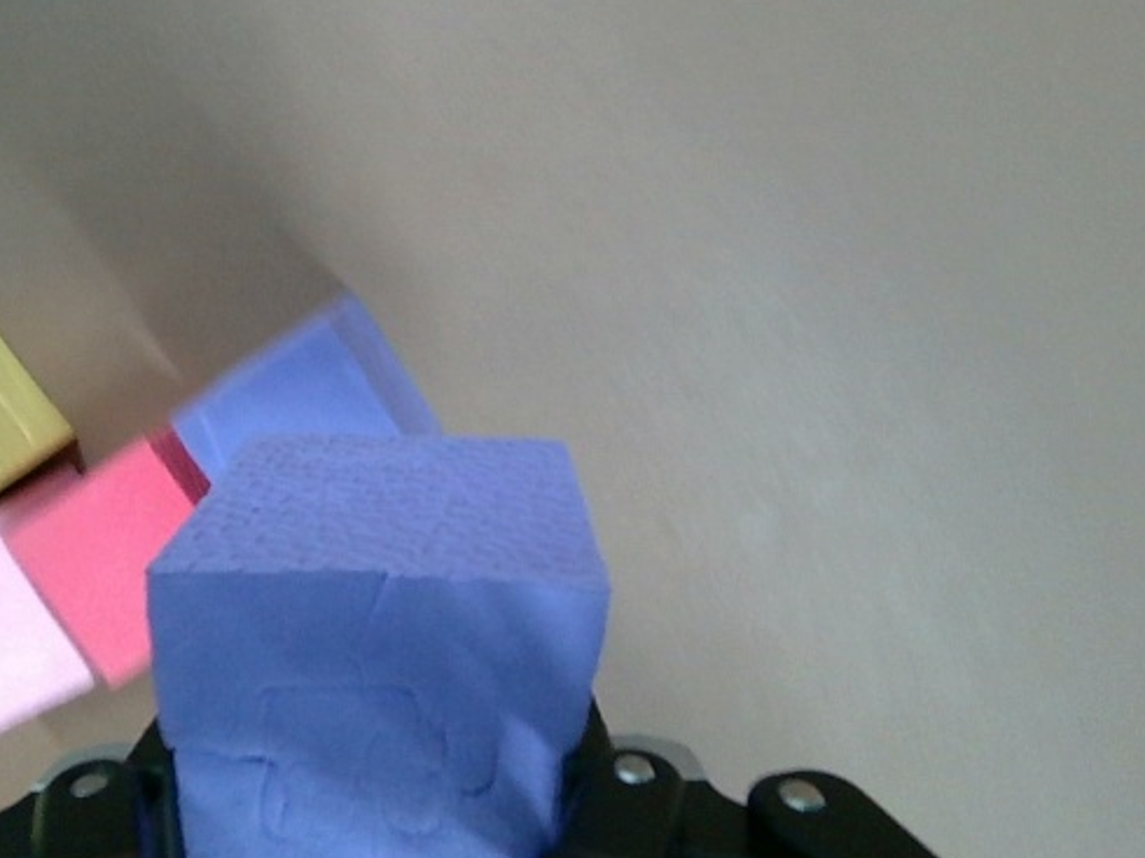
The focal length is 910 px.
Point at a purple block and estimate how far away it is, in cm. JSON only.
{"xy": [382, 606], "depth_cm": 11.4}
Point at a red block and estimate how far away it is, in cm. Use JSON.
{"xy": [85, 548], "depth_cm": 28.1}
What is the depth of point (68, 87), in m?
0.316
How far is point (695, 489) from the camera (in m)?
0.330
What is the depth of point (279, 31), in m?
0.310
